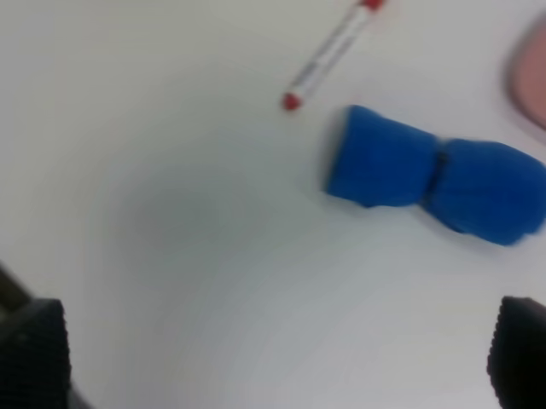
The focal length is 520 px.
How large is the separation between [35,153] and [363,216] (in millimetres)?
258

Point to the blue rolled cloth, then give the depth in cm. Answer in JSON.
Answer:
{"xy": [431, 175], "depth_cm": 36.8}

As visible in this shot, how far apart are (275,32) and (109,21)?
0.14 m

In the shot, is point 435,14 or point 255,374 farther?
point 435,14

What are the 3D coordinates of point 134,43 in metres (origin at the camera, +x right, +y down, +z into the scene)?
(-0.117, -0.134, 0.436)

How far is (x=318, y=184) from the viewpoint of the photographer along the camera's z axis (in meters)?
0.41

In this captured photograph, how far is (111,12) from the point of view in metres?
0.44

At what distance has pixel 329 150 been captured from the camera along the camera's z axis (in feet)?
1.37

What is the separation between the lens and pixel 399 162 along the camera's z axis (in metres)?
0.36

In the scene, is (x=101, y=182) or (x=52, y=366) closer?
(x=52, y=366)

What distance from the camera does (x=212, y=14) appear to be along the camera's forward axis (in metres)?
0.45

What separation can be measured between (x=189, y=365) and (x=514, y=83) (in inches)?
13.59

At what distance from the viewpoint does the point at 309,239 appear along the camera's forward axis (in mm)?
395

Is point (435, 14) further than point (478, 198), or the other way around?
point (435, 14)

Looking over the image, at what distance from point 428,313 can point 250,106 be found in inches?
8.35

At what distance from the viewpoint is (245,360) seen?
1.204 ft

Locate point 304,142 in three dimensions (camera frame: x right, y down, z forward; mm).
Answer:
(24, -50, 418)

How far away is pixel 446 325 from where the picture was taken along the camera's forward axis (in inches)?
14.95
